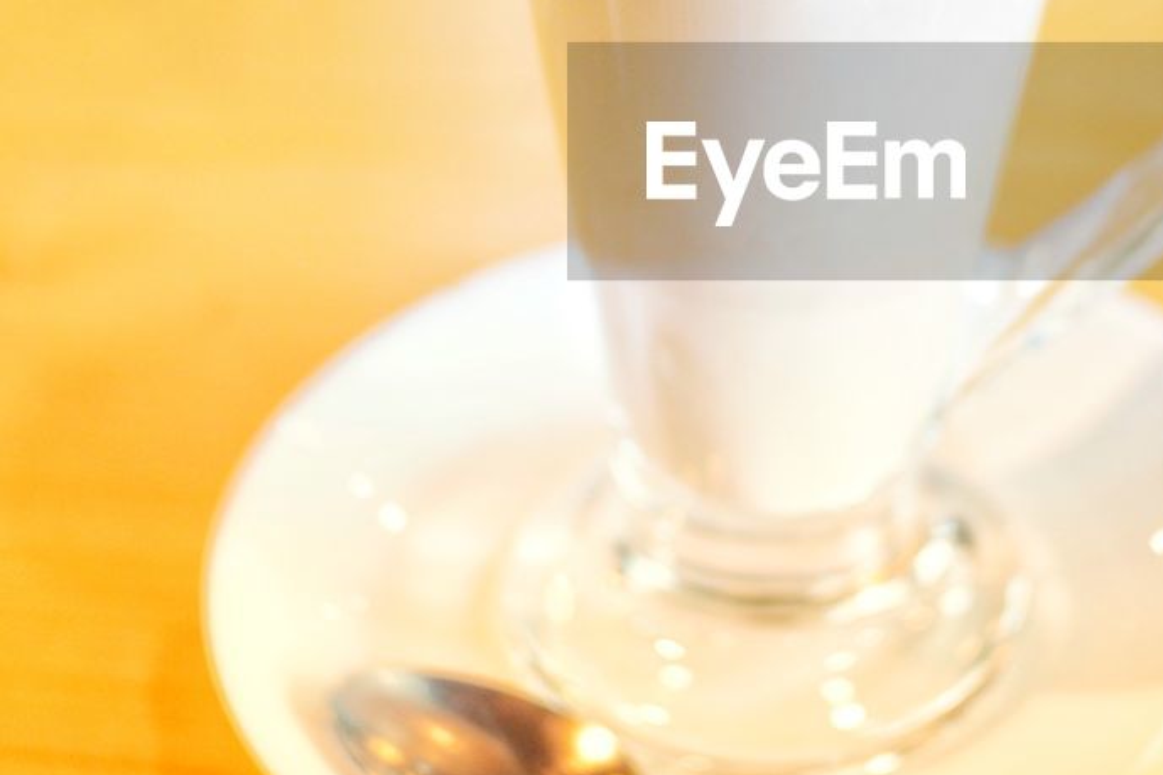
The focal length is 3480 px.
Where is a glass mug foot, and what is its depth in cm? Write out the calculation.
Position in the image: (768, 623)
Endpoints: (503, 620), (1023, 623)
Apparent span = sqrt((1023 - 503)**2 + (623 - 620)**2) = 520 px
Real span ~ 7.2 cm
Depth = focal length * real span / apparent span = 3480 * 7.2 / 520 = 48.2 cm
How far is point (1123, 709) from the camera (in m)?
0.46
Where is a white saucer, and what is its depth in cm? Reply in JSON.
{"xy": [1079, 713], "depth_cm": 45.8}
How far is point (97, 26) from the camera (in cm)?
60.9
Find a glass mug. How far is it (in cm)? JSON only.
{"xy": [824, 385], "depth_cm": 48.1}
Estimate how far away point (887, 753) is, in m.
0.46
